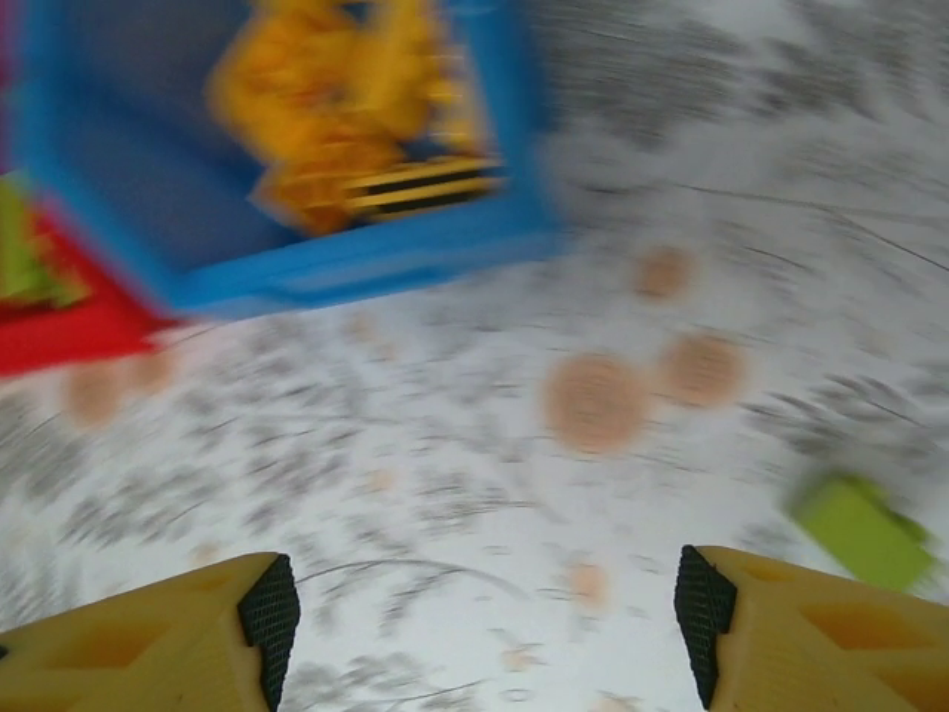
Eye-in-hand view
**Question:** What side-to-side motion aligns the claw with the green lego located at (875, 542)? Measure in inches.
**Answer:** 4.4 inches right

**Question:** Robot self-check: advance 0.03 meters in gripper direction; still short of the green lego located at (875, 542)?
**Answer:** Yes

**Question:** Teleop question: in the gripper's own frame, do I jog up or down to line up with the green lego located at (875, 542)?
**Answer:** Down

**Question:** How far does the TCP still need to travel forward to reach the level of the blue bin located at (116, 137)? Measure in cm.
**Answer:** Approx. 14.9 centimeters

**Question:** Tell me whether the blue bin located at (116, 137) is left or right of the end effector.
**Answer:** Left

